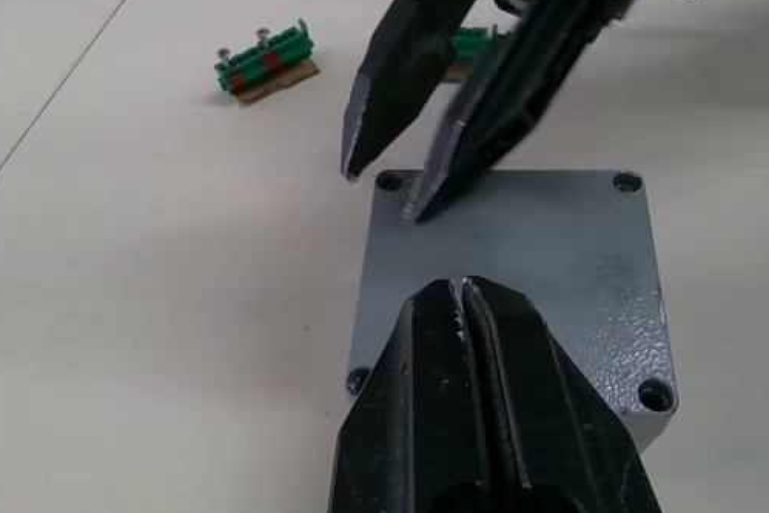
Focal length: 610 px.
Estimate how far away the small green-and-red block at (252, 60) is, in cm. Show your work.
Actual span ≈ 4.8 cm
Edges: (217, 78), (307, 33)
Apparent span = √((307 − 217)² + (78 − 33)²) = 101 px
Distance = focal length × actual span / apparent span = 610 × 4.8 / 101 = 29.0 cm
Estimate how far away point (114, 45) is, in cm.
33.5
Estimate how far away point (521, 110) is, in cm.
15.7
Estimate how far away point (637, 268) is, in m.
0.141
